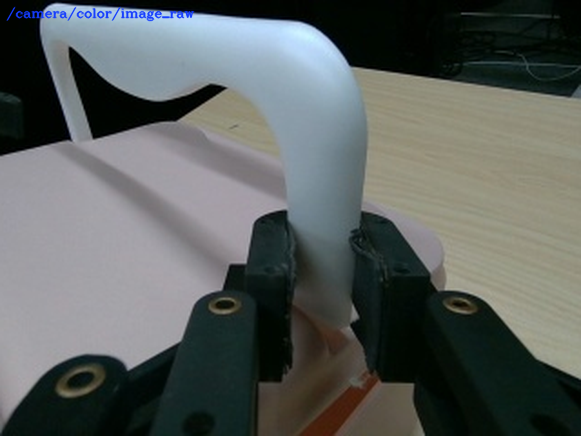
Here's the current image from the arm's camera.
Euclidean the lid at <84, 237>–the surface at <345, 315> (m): 0.098
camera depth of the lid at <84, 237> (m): 0.139
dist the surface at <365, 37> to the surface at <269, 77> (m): 1.600
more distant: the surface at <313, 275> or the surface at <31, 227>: surface at <31, 227>
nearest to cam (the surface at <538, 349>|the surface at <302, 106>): surface at <302, 106>
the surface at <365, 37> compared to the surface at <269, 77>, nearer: surface at <269, 77>
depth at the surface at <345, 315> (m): 0.097
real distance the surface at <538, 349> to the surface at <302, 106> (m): 0.275
